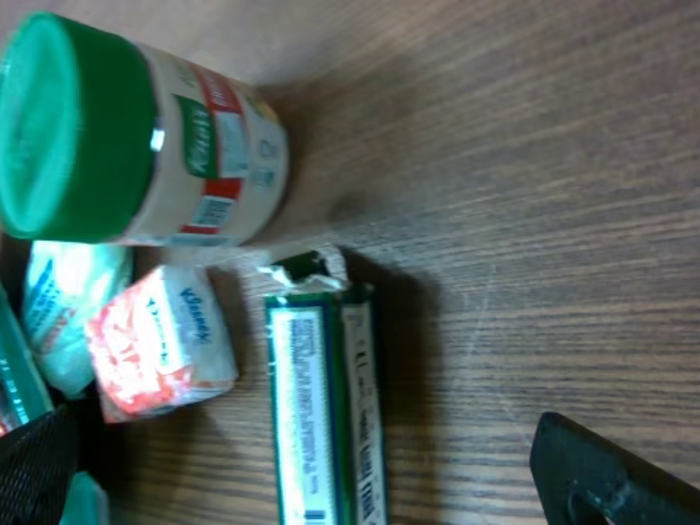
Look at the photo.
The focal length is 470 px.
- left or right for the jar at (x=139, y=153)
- To line up with the jar at (x=139, y=153), the gripper must shift left.
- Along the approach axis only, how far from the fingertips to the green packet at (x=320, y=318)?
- Only counting the approach direction, the green packet at (x=320, y=318) is forward of the fingertip plane by 4.3 centimetres.
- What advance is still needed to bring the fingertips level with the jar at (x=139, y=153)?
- Counting only the direction the gripper points, the jar at (x=139, y=153) is ahead of the jaw tips by 6.0 centimetres.
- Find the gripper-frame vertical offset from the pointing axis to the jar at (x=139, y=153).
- The up/down offset of the jar at (x=139, y=153) from the tool axis, in the end effector's frame, is 4.4 centimetres up.
